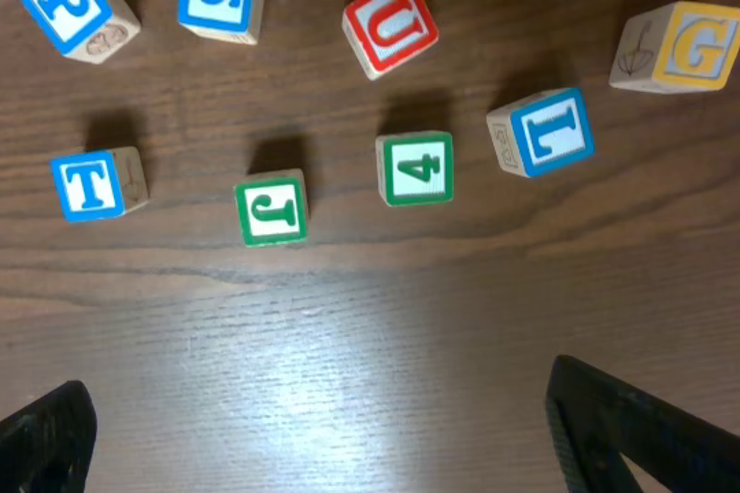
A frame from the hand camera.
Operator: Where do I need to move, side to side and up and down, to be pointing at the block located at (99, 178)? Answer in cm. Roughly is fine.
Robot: 10 left; 1 up
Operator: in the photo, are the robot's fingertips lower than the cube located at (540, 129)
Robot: yes
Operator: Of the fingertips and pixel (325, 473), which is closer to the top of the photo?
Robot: the fingertips
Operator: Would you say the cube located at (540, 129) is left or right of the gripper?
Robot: right
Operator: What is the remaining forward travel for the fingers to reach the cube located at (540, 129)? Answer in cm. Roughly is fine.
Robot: 12
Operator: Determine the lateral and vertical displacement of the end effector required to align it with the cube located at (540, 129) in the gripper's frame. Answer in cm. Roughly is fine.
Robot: 10 right; 4 up
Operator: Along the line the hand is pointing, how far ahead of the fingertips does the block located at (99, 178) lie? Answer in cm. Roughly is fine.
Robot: 12
